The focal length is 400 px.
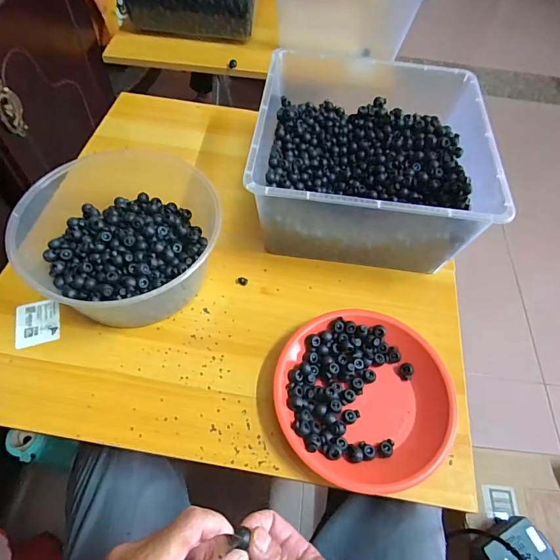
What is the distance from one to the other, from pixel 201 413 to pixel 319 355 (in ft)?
0.48

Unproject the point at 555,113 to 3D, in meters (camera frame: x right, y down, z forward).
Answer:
(1.008, -0.608, 1.447)

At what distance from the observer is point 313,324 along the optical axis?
0.47m

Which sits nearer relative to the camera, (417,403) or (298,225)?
(417,403)

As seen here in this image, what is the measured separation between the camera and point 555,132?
1.48 meters

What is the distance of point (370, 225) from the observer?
19.28 inches

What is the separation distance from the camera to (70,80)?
0.72 metres

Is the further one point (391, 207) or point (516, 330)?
point (516, 330)

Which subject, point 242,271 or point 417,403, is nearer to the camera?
point 417,403

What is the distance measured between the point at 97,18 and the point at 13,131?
2.997 feet

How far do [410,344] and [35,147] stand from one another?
2.162 feet

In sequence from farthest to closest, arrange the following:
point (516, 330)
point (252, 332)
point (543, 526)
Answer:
1. point (516, 330)
2. point (543, 526)
3. point (252, 332)

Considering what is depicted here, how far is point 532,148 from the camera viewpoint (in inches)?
61.86

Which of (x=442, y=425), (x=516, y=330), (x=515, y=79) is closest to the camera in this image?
(x=442, y=425)

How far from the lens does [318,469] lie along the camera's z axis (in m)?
0.40

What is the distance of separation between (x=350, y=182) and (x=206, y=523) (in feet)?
1.55

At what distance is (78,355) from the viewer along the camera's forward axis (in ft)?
1.54

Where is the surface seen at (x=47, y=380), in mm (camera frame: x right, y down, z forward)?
(-264, 114, 449)

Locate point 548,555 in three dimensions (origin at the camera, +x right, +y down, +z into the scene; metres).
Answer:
(0.329, 0.338, 0.486)

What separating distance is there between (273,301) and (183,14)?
639mm

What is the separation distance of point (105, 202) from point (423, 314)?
1.472ft

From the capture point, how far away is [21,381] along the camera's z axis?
1.464ft

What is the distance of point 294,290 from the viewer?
1.724 feet
